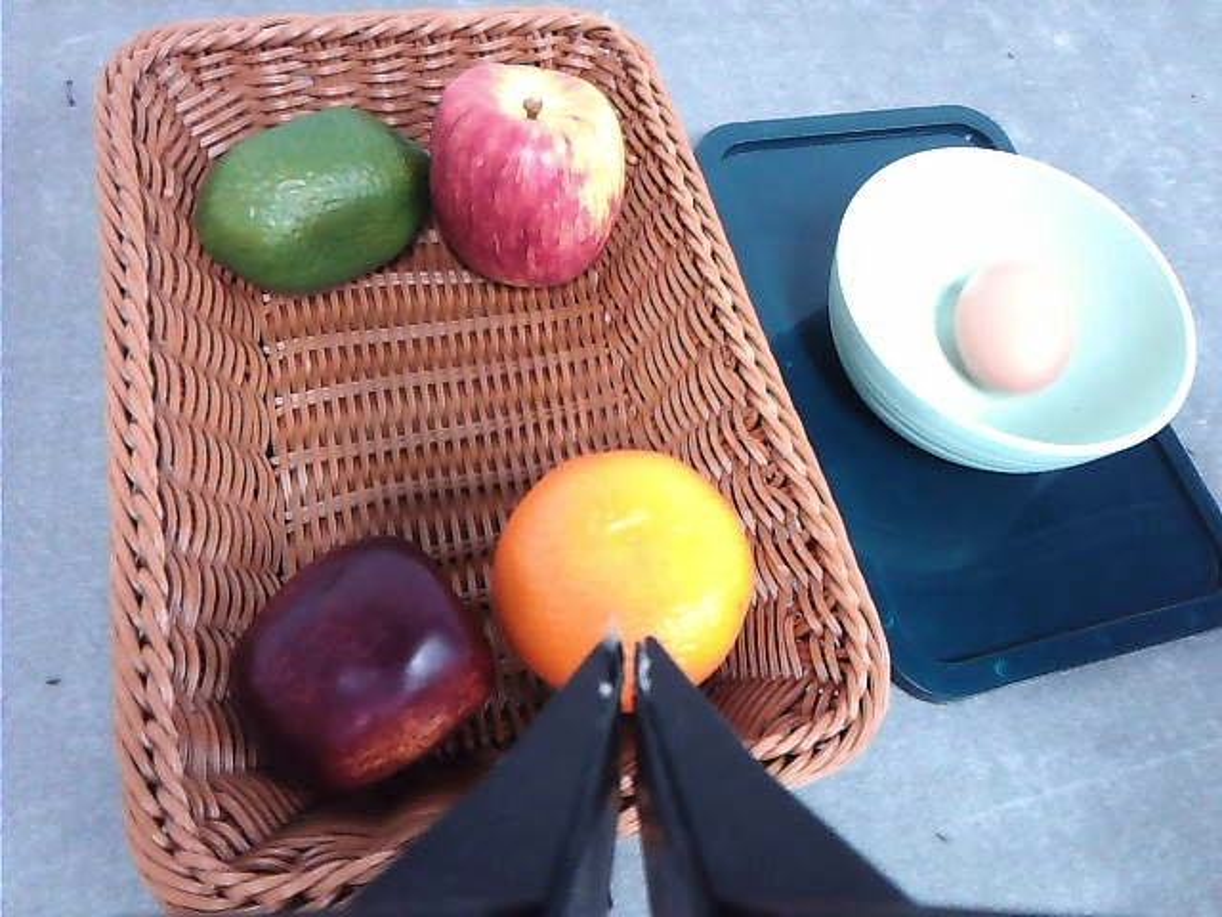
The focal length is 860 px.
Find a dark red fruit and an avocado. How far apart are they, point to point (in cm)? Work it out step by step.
Dark red fruit: at (363, 660), depth ~ 21.8 cm
Avocado: at (316, 195), depth ~ 29.0 cm
Gap across the image ~ 14.3 cm
Depth gap = 29.0 - 21.8 = 7.2 cm
Distance = sqrt(gap across the image**2 + depth gap**2) = sqrt(14.3**2 + 7.2**2) = 16.0 cm
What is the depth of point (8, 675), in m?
0.27
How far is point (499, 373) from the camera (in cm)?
32.8
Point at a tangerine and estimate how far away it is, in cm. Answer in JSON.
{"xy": [625, 562], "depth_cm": 23.8}
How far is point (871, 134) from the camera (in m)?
0.43
